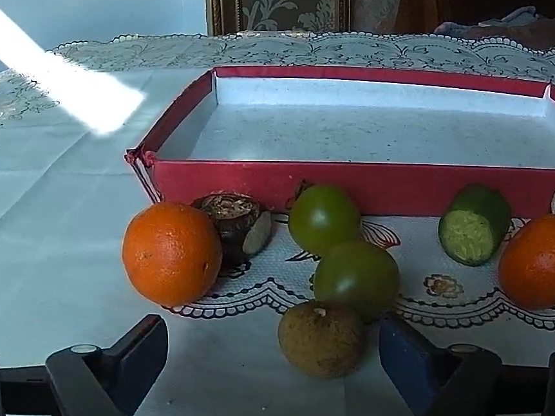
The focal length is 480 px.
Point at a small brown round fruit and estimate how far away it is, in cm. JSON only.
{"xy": [319, 336], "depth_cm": 15.6}
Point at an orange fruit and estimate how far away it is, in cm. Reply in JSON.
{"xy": [173, 243], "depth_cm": 18.4}
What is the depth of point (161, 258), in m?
0.183
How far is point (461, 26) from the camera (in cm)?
124.7
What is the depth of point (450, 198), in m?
0.239
